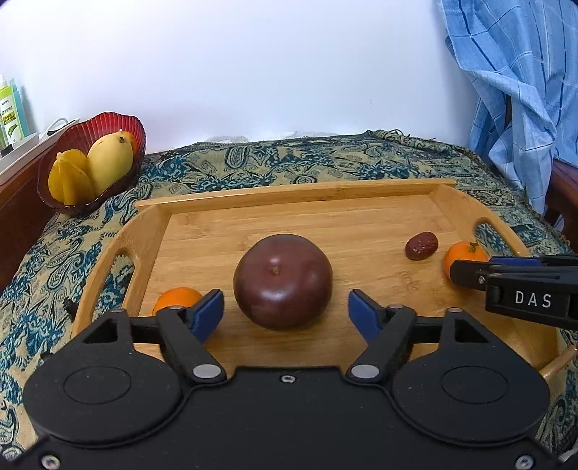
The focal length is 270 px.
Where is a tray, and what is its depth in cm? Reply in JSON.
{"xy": [303, 188], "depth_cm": 27.8}
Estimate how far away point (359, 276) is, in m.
0.204
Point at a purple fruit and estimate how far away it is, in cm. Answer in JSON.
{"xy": [282, 280], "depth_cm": 15.3}
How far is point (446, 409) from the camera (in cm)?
4.1
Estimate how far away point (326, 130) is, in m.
0.578
